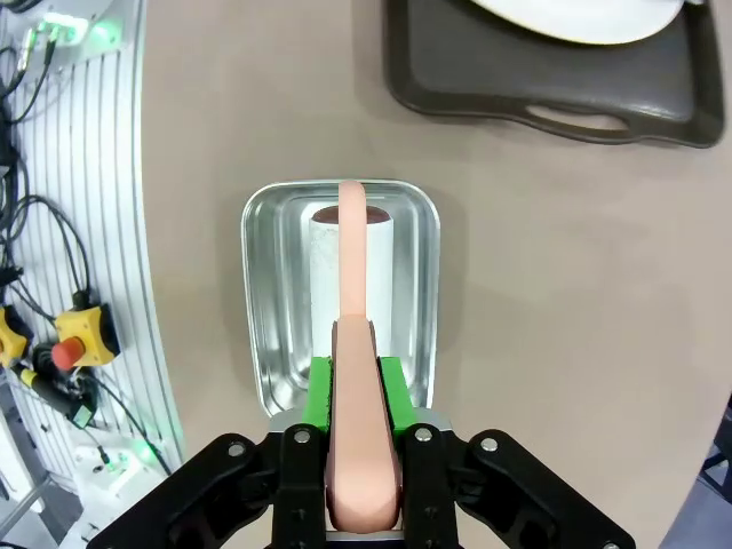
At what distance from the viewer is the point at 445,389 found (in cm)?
33.9

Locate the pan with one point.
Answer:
(269,297)

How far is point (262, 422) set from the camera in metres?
0.366

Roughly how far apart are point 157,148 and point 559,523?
363 mm

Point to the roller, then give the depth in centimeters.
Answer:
[352, 253], 16.2 centimeters

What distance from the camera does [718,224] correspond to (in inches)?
10.94

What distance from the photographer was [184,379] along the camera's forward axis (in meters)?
0.363

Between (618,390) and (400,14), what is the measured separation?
1.205 ft

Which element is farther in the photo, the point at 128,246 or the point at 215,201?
the point at 128,246

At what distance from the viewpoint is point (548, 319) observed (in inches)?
12.44

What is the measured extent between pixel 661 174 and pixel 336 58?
0.917 ft

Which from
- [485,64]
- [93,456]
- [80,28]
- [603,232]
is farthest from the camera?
[93,456]

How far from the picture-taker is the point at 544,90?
26.7cm

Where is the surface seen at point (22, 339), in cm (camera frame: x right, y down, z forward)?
(-58.6, 9.6, 52.5)

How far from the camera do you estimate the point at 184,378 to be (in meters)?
0.362

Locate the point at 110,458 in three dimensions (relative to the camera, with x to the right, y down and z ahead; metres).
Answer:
(-0.437, 0.298, 0.566)

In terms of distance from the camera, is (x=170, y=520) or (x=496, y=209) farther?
(x=496, y=209)

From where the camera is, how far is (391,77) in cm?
25.8

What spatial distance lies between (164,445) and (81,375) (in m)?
0.174
